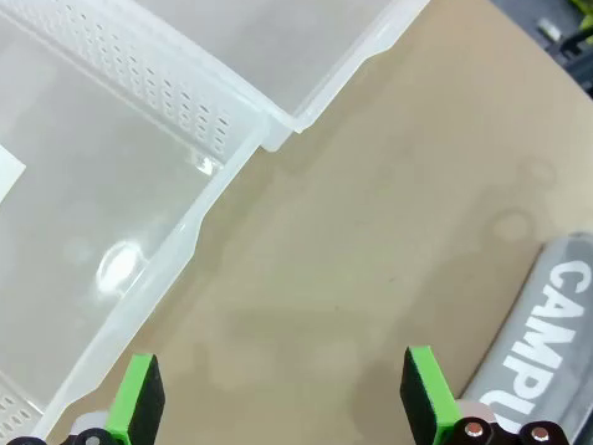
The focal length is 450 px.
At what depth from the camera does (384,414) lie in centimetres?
26.2

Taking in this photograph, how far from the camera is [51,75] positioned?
0.252 meters

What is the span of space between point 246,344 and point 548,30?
74.53 inches

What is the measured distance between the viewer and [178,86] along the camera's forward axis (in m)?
0.218

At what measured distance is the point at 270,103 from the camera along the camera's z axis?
7.92 inches

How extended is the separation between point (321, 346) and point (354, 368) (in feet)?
0.084

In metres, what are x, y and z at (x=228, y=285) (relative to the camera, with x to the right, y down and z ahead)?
(-0.039, 0.036, 0.257)

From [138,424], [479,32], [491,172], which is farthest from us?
[479,32]

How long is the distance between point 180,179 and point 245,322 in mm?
92

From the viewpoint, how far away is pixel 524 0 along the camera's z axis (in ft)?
5.252

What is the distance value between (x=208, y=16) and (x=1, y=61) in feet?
0.479

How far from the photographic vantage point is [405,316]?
0.275m

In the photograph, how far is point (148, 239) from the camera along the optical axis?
0.250m

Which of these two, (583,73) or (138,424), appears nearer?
(138,424)

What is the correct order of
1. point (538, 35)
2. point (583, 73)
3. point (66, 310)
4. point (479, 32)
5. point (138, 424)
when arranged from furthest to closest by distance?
1. point (538, 35)
2. point (583, 73)
3. point (479, 32)
4. point (66, 310)
5. point (138, 424)

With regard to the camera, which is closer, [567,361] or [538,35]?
[567,361]

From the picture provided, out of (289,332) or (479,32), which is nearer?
(289,332)

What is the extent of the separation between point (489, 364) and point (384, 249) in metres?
0.105

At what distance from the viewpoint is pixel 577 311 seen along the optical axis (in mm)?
251

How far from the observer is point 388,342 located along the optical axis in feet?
0.886

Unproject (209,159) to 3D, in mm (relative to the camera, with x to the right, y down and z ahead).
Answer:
(-51, -37, 264)

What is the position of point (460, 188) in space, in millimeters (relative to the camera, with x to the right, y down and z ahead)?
(113, -24, 299)

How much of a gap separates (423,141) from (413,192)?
38mm
